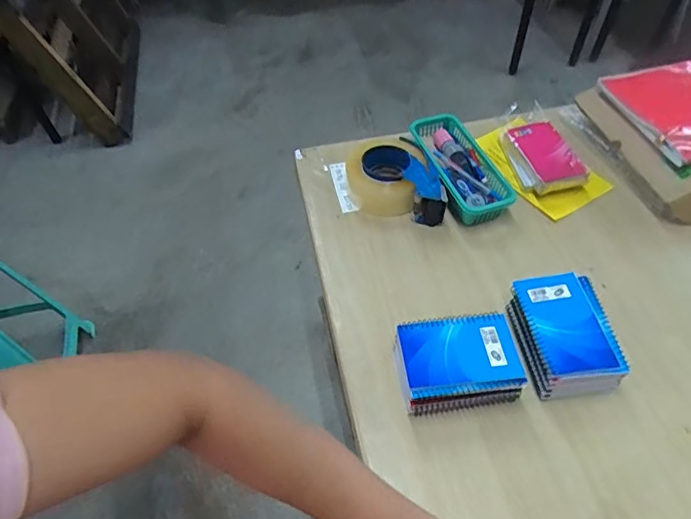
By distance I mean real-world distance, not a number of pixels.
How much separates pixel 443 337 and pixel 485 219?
0.275m

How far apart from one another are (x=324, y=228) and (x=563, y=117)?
1.690 feet

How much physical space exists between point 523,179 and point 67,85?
7.096ft

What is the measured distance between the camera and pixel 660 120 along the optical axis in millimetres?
817

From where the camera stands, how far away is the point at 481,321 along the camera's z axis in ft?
1.943

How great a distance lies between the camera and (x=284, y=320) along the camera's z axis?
5.846ft

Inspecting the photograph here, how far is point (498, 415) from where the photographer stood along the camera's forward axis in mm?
574

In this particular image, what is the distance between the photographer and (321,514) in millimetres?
357

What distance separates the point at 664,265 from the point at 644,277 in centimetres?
4.1

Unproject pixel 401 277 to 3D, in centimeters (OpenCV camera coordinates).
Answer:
(8.0, 2.6, 70.1)

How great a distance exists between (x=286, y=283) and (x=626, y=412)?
146.3cm

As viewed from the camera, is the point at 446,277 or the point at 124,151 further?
the point at 124,151

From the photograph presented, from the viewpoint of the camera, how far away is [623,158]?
0.839 metres

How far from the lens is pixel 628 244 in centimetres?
73.7

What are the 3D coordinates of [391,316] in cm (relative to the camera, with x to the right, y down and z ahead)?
(6.3, 7.7, 66.2)

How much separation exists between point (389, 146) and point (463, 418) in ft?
1.455

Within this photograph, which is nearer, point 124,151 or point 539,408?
point 539,408

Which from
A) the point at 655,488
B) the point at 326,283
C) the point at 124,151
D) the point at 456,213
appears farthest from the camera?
the point at 124,151

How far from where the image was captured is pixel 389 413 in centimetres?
57.2

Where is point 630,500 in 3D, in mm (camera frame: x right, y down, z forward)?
(304, 257, 521)

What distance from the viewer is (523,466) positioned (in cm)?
53.2

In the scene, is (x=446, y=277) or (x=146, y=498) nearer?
(x=446, y=277)

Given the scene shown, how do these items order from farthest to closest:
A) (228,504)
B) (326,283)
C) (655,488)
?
(228,504)
(326,283)
(655,488)
